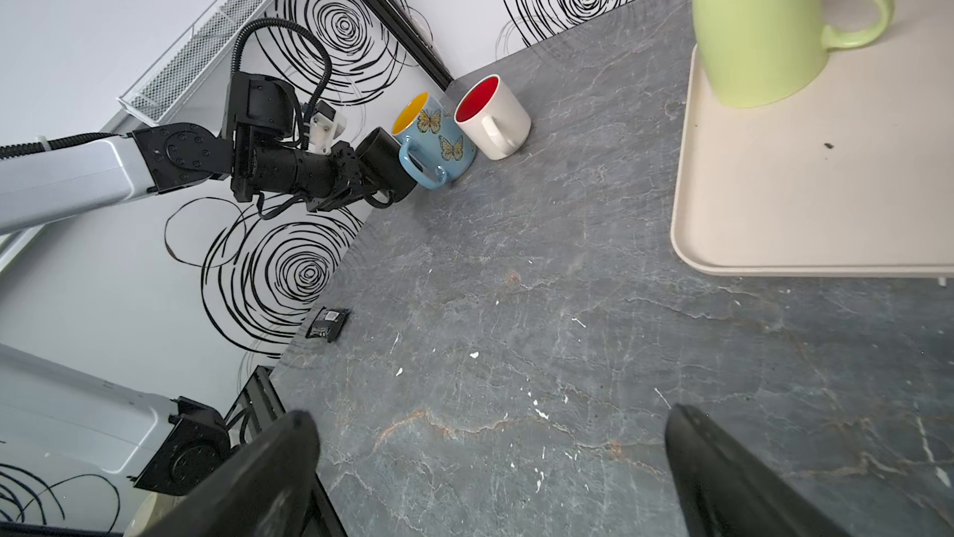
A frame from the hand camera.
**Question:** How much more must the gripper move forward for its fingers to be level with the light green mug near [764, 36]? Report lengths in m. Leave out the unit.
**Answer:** 0.234

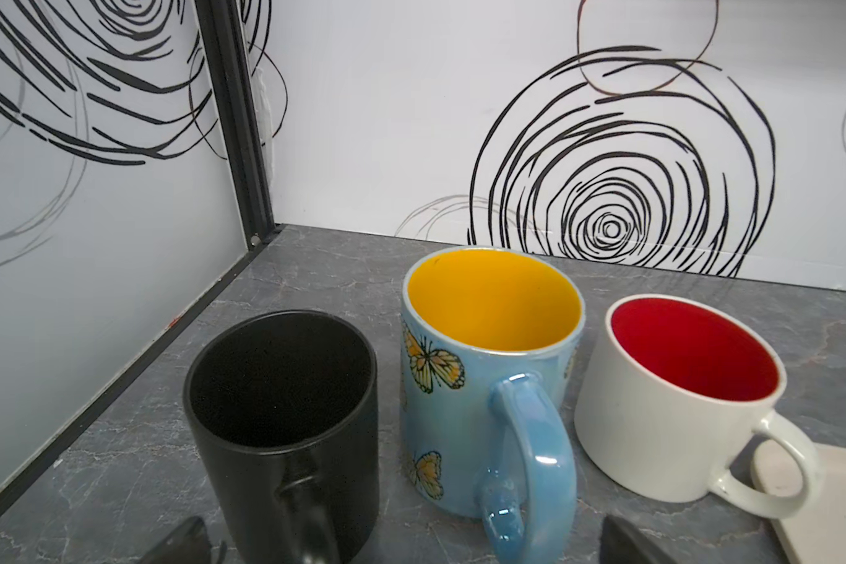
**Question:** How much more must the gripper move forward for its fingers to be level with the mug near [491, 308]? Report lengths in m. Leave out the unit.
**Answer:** 0.142

